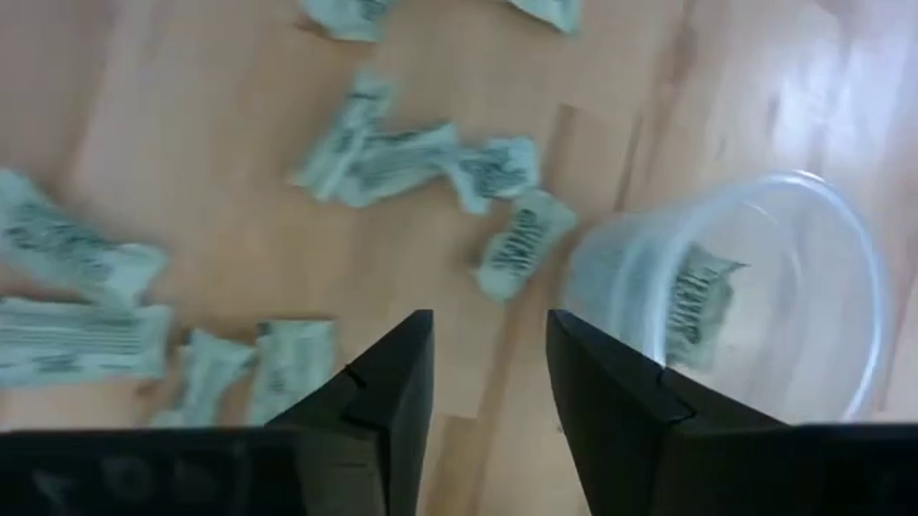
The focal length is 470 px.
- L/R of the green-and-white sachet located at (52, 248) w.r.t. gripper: left
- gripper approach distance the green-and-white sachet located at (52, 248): 52mm
